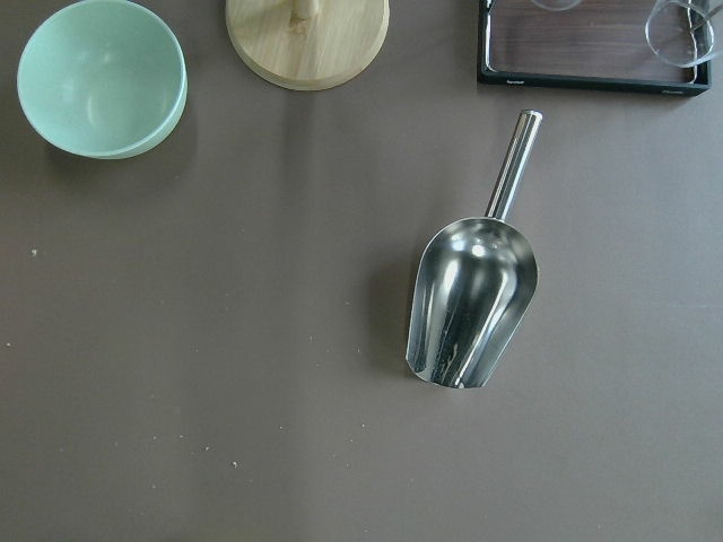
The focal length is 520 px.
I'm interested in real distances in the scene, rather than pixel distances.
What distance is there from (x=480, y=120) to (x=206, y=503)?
1.359 feet

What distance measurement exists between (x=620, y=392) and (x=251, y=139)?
39.8cm

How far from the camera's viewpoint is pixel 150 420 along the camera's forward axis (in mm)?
446

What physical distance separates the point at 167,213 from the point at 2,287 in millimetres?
156

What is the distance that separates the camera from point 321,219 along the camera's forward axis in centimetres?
46.8

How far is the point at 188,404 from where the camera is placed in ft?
1.47

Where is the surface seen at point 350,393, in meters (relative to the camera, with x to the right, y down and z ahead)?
(-0.010, 0.108, 0.452)

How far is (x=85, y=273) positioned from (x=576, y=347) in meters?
0.44

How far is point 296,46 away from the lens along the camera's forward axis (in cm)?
47.5

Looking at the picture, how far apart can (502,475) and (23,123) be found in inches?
20.78

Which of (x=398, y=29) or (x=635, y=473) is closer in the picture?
(x=635, y=473)

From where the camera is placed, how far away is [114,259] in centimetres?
46.0

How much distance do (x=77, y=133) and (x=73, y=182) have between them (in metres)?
0.05

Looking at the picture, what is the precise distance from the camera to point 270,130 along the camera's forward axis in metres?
0.48

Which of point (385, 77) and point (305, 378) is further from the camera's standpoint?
point (385, 77)

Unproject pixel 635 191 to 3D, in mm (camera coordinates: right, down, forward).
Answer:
(249, -71, 477)

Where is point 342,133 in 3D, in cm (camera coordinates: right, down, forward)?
(-1.8, -12.4, 47.7)

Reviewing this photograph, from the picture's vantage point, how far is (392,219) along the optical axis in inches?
18.49

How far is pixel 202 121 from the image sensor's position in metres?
0.48

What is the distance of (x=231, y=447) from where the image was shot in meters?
0.45
